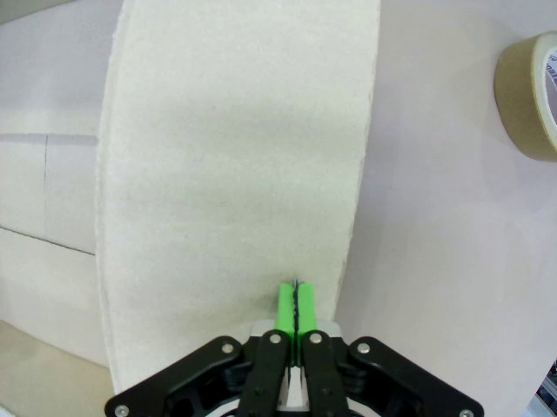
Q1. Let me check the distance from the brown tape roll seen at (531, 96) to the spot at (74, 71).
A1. 35.1 centimeters

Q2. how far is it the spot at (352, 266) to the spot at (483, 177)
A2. 13.0 centimeters

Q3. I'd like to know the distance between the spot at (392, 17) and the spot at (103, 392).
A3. 40.0 centimeters

